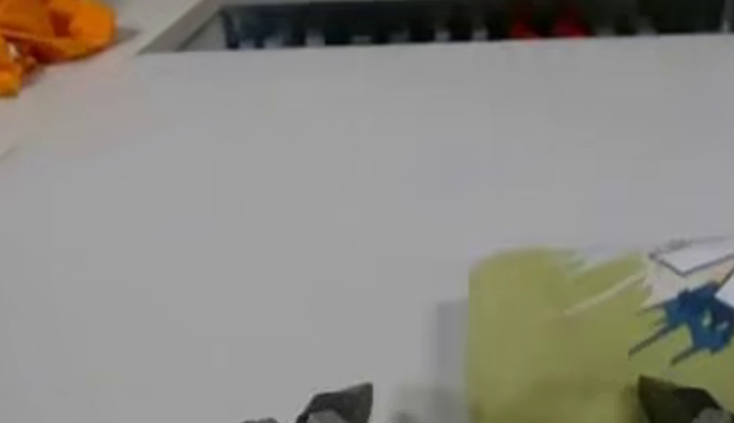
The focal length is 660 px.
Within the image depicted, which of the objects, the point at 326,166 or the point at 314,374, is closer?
the point at 314,374

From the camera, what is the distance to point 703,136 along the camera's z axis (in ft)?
1.23

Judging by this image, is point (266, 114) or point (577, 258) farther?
point (266, 114)

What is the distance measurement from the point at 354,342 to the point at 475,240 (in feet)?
0.28

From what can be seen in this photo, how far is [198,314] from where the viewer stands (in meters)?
0.31

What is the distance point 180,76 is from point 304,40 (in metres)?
0.71

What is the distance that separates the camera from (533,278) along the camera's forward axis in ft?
0.88

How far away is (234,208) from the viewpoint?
1.226 ft

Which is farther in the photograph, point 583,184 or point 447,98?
point 447,98

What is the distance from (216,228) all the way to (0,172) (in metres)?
0.17

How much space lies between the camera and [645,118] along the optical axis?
0.40 metres

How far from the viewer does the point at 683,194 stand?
330 millimetres

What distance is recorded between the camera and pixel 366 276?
31.1cm

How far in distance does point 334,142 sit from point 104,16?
0.32m

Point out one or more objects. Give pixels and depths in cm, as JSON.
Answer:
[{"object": "bench", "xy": [232, 218], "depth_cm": 36.7}]

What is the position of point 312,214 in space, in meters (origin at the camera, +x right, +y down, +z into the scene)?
(-0.028, 0.002, 0.359)

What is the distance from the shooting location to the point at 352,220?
0.35 metres

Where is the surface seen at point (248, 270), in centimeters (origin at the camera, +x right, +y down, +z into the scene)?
(-5.6, 2.9, 32.8)
